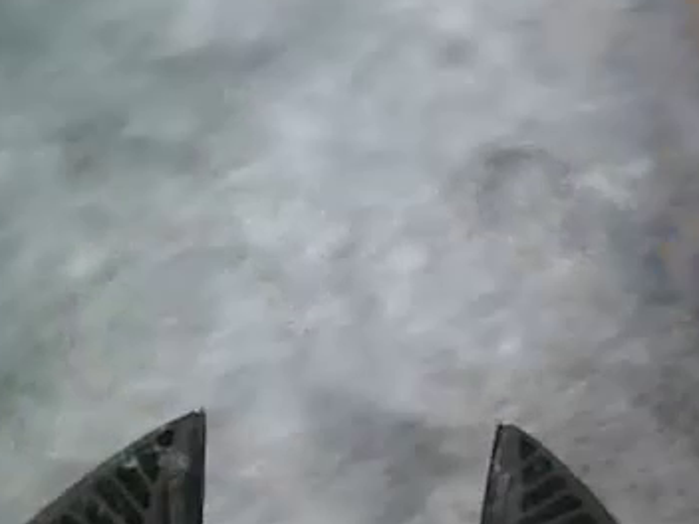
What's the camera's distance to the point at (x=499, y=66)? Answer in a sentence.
In this image, the depth of the point at (x=499, y=66) is roughly 145 millimeters.
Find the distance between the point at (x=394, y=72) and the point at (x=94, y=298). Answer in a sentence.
The direct distance between the point at (x=394, y=72) and the point at (x=94, y=298) works out to 61 millimeters.
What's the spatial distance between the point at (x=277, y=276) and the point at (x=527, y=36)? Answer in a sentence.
The Euclidean distance from the point at (x=277, y=276) to the point at (x=527, y=36) measures 55 millimeters.
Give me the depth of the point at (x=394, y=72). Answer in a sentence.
Along the camera's viewing axis, the point at (x=394, y=72) is 144 millimeters out.
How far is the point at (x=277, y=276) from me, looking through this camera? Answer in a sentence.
Measured from the camera, the point at (x=277, y=276) is 148 millimeters away.
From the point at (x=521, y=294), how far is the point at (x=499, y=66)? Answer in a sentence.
From the point at (x=521, y=294) to the point at (x=499, y=66) it is 37 millimeters.
